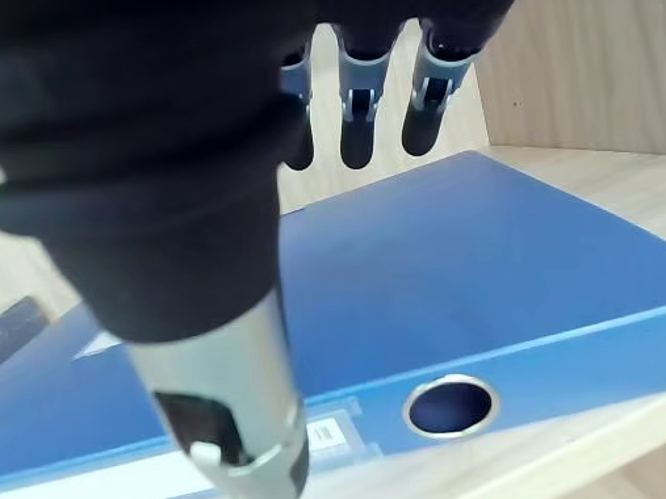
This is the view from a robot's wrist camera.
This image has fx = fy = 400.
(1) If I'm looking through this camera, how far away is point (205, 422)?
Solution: 6.5 cm
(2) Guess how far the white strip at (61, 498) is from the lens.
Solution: 12.8 cm
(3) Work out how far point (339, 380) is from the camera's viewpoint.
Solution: 12.1 cm
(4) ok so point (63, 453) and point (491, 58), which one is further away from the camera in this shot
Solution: point (491, 58)
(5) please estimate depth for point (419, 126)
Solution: 15.6 cm
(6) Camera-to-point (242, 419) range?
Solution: 6.7 cm
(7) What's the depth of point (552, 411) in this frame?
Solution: 12.2 cm
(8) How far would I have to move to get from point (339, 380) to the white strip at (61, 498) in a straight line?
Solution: 10.3 cm
